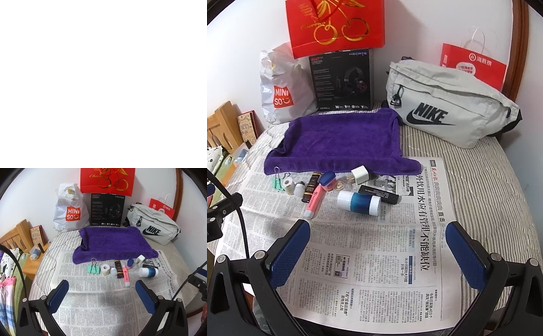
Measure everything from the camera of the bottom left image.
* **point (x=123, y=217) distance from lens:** 22.2 in
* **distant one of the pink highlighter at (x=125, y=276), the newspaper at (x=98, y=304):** the pink highlighter
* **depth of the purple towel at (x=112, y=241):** 15.7 in
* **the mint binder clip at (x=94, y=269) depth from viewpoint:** 11.0 in
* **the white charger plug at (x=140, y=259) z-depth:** 11.8 in
